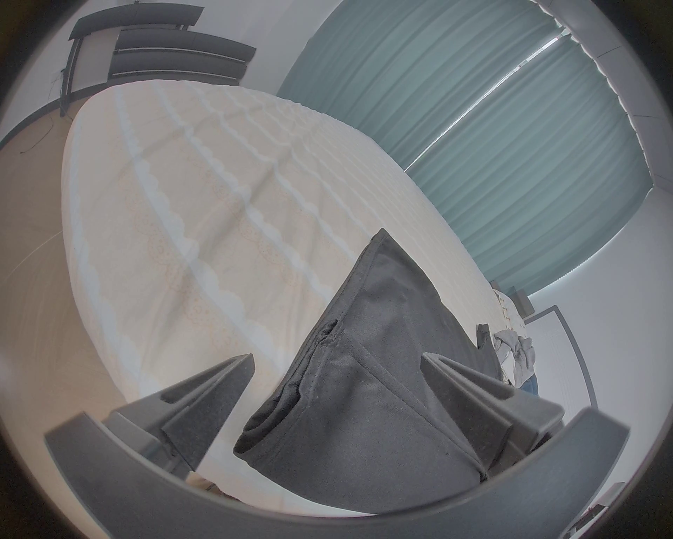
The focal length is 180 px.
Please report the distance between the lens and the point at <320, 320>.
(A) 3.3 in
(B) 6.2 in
(B) 6.2 in
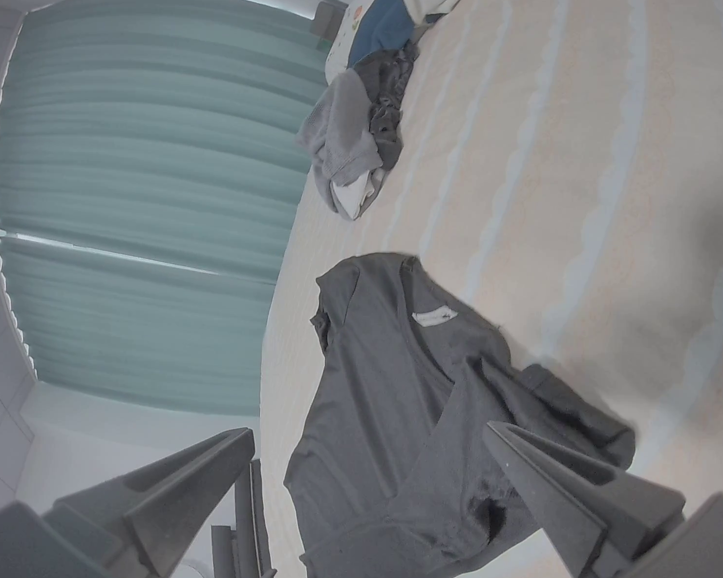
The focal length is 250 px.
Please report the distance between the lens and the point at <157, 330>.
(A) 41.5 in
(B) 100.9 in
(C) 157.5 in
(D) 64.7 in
(D) 64.7 in
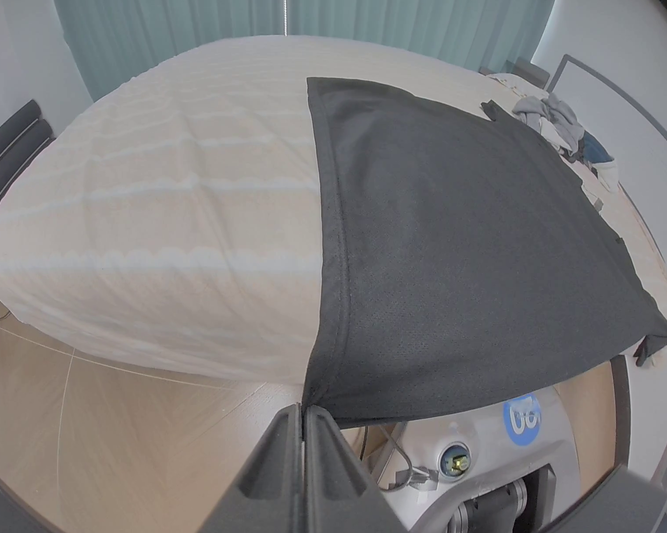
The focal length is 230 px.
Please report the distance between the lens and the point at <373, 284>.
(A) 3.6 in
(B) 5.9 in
(B) 5.9 in
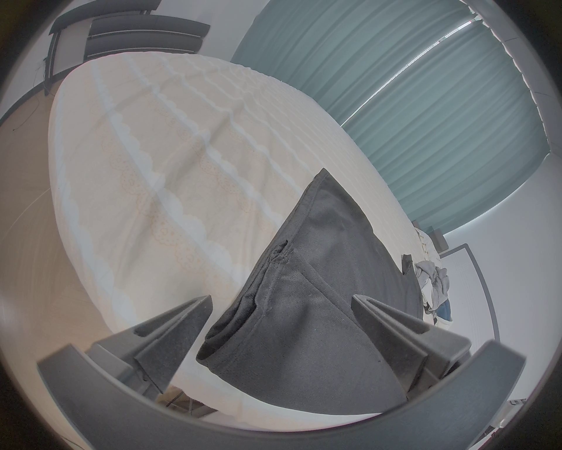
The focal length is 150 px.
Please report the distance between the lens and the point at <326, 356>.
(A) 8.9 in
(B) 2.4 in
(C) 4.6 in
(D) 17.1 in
(C) 4.6 in
